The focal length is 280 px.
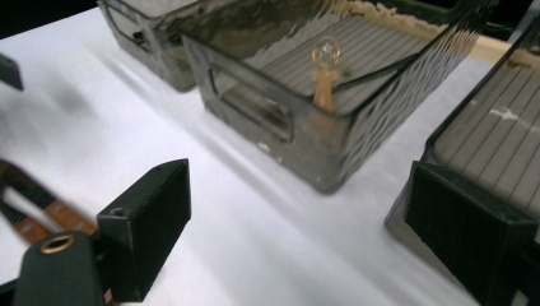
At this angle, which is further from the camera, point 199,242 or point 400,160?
point 400,160

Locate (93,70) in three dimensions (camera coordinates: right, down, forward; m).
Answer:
(-0.205, -0.096, 0.321)

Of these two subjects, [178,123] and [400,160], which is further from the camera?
[178,123]

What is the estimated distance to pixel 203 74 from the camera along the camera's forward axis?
21.8 centimetres

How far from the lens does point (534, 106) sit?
0.770 ft

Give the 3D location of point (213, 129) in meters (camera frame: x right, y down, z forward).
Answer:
(-0.049, -0.021, 0.243)

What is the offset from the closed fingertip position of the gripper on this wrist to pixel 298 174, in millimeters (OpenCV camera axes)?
(12, 9, 88)

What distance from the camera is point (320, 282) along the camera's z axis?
158 mm

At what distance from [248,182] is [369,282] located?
3.98 inches

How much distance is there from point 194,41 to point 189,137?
81mm

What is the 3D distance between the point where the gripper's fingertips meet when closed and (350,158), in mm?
77

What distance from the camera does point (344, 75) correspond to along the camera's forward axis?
278mm

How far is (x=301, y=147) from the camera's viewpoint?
0.575ft

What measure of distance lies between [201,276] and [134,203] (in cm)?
11.7

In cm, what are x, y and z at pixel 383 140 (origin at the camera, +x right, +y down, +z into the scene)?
(9.0, -1.0, 21.8)

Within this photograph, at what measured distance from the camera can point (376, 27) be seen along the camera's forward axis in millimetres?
338

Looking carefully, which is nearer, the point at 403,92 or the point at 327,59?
the point at 403,92

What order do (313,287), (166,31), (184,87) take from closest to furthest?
(313,287) < (166,31) < (184,87)

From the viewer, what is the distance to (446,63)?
23.1cm

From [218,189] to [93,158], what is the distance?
0.384ft

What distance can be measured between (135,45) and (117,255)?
0.953ft

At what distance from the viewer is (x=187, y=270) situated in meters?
0.167

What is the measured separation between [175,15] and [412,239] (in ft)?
0.788

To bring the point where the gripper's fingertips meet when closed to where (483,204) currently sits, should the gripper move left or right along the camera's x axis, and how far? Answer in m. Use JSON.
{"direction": "right", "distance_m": 0.043}

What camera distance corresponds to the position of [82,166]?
22.8 centimetres

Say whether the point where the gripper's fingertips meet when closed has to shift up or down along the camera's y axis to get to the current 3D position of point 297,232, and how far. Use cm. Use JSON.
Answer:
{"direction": "down", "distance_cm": 4.5}

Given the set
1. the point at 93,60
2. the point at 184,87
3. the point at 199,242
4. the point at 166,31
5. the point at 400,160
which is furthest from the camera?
the point at 93,60
